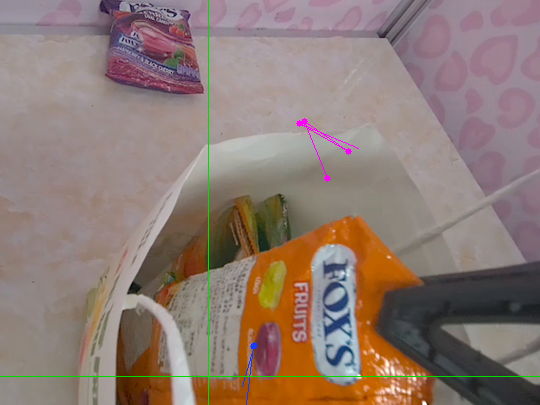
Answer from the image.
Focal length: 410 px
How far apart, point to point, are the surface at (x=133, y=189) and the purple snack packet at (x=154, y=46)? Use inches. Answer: about 7.3 in
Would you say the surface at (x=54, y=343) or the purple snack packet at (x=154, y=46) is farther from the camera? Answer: the purple snack packet at (x=154, y=46)
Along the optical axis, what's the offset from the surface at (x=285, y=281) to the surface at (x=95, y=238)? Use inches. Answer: about 10.0 in
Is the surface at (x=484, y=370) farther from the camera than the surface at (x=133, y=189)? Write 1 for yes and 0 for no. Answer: 0
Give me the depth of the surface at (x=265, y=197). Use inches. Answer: about 11.2 in
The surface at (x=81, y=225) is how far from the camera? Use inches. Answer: about 16.2 in
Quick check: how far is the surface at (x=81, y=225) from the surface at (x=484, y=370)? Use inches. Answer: about 15.0 in
